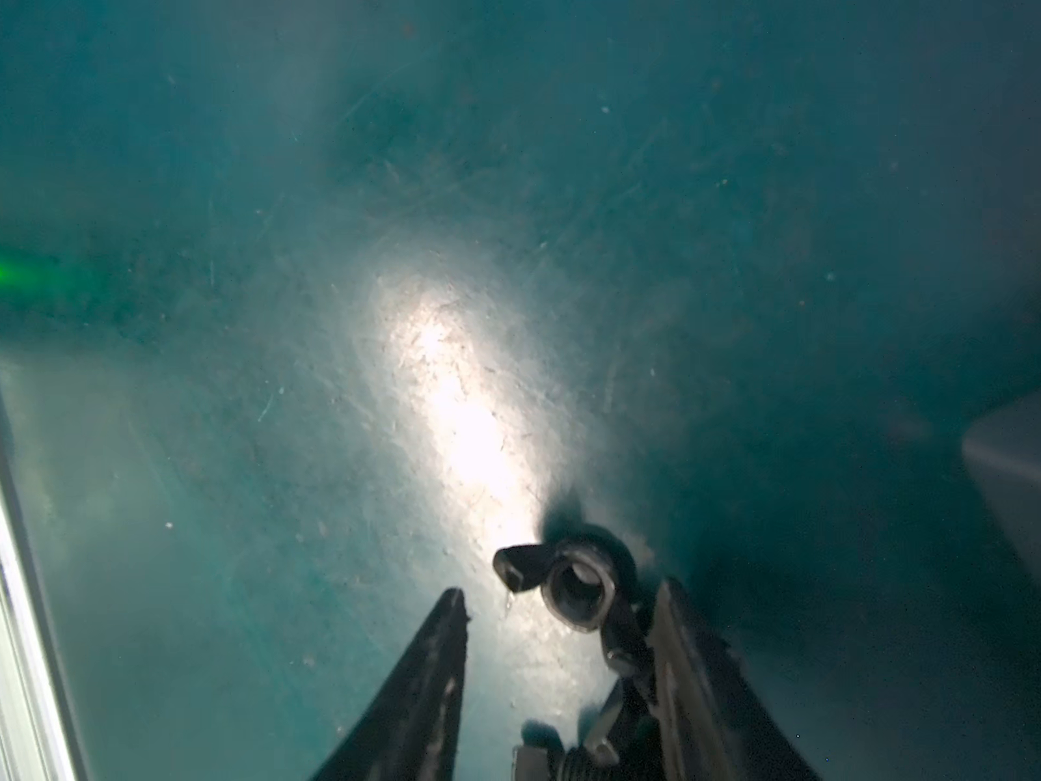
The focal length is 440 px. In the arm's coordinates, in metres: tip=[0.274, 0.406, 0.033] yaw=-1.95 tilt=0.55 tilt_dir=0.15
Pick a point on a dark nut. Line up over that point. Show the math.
Dark nut: pixel (578, 584)
Spot straight below the gripper: (578, 601)
Gap right in the picture ≈ 0.000 m
Gap up in the picture ≈ 0.002 m
Picture right, in the arm's axes = (cos(yaw), sin(yaw)) = (cos(-1.95), sin(-1.95)) = (-0.370, -0.929)
Picture up, in the arm's axes = (-sin(yaw), cos(yaw)) = (0.929, -0.370)
Move = gap right × picture right + gap up × picture up = 0.000 × (-0.370, -0.929) + 0.002 × (0.929, -0.370) = (0.002, -0.001) m
Target = tip + move = (0.274, 0.406) + (0.002, -0.001) = (0.276, 0.405) m
Length of the move = √(0.002² + (-0.001)²) = 0.002 m
Lined up before moving (within 0.02 m)? 0.002 < 0.02, so yes
